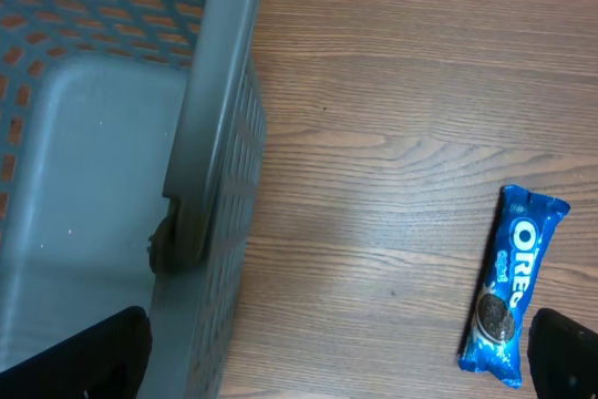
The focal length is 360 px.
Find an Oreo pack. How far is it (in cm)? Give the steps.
Location: (534, 212)
Edges: (489, 370), (538, 194)
Size in pixels = √((538 - 489)² + (370 - 194)²) = 183 px
True size ≈ 18.7 cm
Depth = focal length · true size / size in pixels = 360 · 18.7 / 183 = 36.8 cm
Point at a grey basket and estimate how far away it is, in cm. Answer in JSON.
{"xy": [95, 145], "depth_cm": 38.0}
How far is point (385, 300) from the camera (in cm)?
38.9
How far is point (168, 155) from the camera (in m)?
0.383
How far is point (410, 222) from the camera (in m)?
0.391
